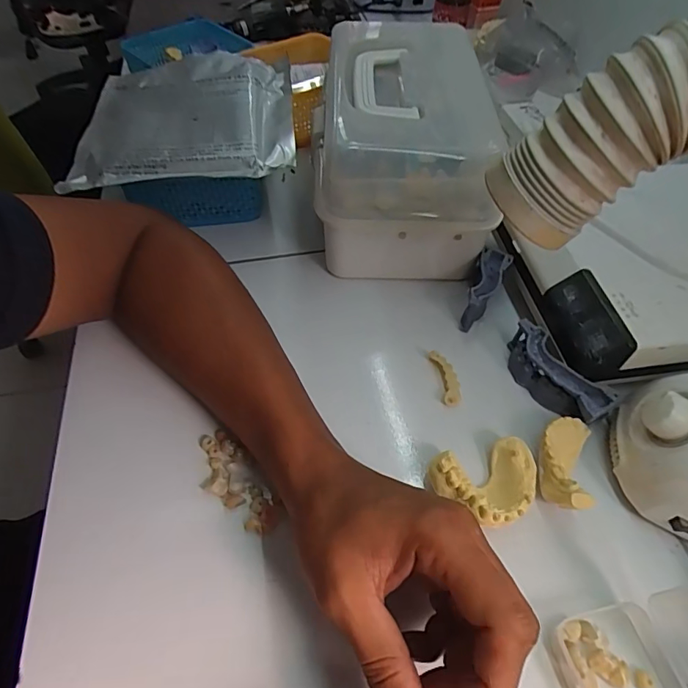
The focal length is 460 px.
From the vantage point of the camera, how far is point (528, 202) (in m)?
0.242

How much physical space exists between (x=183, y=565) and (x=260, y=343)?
0.485 feet

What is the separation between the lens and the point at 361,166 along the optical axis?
0.351 metres

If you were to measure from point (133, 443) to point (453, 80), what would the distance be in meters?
0.435

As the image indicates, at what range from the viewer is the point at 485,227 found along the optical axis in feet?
1.221

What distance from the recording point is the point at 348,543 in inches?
8.87

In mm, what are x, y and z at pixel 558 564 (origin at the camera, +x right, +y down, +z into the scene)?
(135, 138, 286)

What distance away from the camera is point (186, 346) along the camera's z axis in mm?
306

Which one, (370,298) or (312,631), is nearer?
(312,631)

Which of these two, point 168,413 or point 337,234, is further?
point 337,234

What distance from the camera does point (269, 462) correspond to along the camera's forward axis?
11.25 inches

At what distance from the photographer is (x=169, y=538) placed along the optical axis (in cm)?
29.2

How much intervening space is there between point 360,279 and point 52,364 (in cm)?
103.5

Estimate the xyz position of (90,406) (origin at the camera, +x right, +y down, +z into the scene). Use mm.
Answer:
(-186, 46, 335)

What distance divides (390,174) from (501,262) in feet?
0.414

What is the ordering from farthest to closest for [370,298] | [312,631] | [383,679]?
[370,298] → [312,631] → [383,679]

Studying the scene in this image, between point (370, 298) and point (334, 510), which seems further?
point (370, 298)

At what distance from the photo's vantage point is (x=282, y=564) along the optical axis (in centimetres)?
28.0

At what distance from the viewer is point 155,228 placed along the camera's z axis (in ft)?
1.097

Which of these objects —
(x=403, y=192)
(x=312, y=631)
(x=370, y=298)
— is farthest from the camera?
(x=370, y=298)

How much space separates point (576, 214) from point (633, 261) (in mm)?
153

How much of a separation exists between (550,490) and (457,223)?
0.210 metres

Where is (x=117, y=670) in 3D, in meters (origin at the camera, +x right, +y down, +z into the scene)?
(-0.124, 0.179, 0.250)
